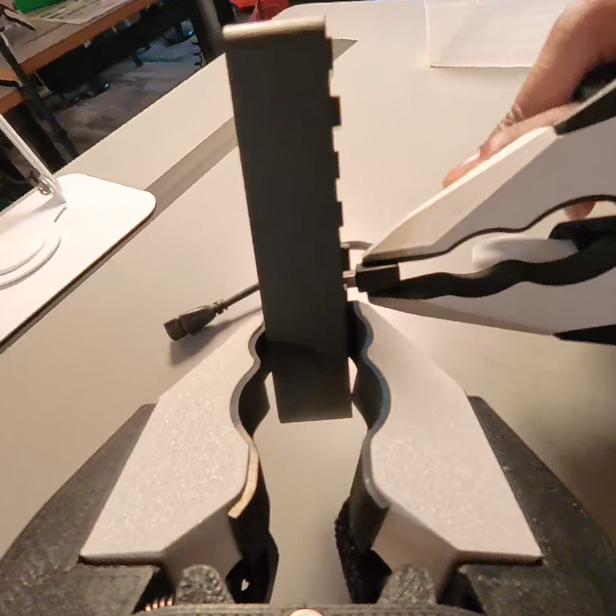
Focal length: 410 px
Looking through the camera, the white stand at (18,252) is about 0.36 m away.
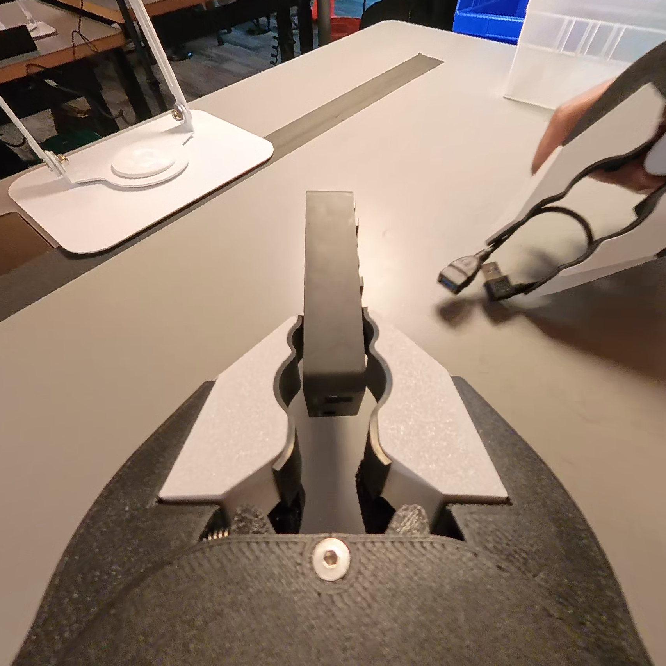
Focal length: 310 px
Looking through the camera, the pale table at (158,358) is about 0.21 m away.
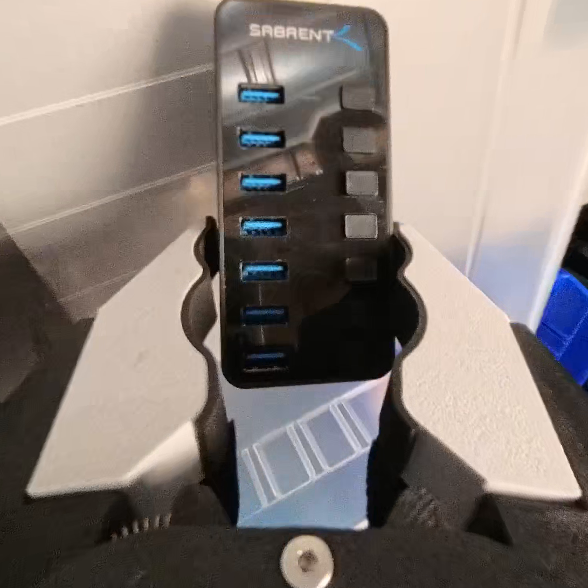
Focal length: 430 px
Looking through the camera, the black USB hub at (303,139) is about 0.11 m away.
